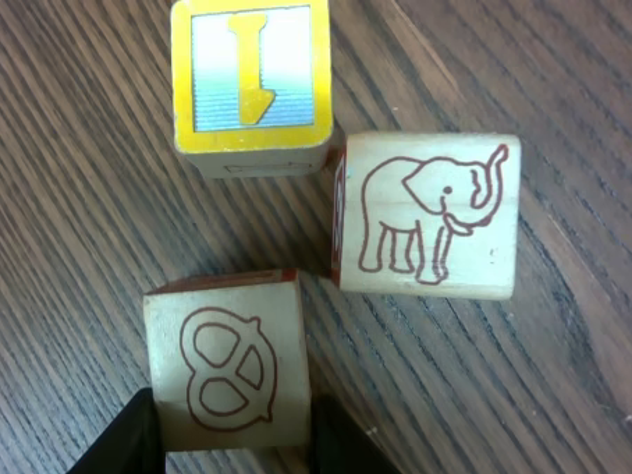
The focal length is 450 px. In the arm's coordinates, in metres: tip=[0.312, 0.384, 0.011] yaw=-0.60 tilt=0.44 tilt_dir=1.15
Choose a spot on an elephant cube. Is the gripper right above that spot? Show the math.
Elephant cube: pixel (428, 186)
Spot straight below the gripper: (248, 415)
Error right in the image ~ 0.032 m
Error up in the image ~ 0.046 m
Image right, in the arm's axes = (cos(yaw), sin(yaw)) = (cos(-0.60), sin(-0.60)) = (0.825, -0.565)
Image up, in the arm's axes = (-sin(yaw), cos(yaw)) = (0.565, 0.825)
Move = error right * image right + error up * image up = 0.032 * (0.825, -0.565) + 0.046 * (0.565, 0.825) = (0.052, 0.020) m
Target = tip + move = (0.312, 0.384) + (0.052, 0.020) = (0.364, 0.404) m
Distance to move = sqrt(0.052**2 + 0.020**2) = 0.056 m
Lined up (within 0.02 m)? 0.056 >= 0.02, so no
